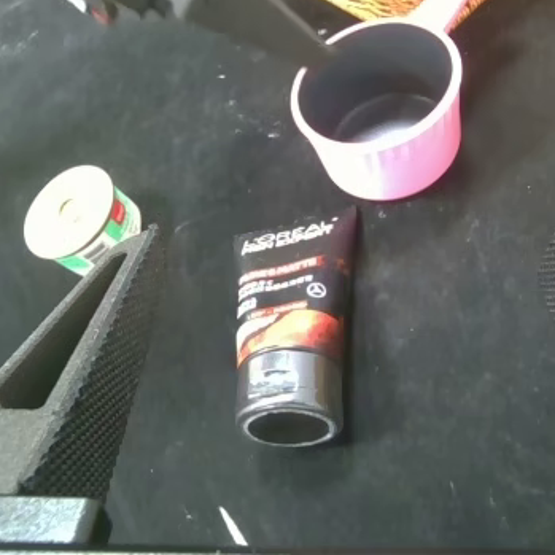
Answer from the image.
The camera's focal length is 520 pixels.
[request] Am I right that the tube is wider than 1 in?
A: Yes B: No
[reply] A
[request] Say the depth of the pink cup.
A: 7 in B: 13 in
[reply] B
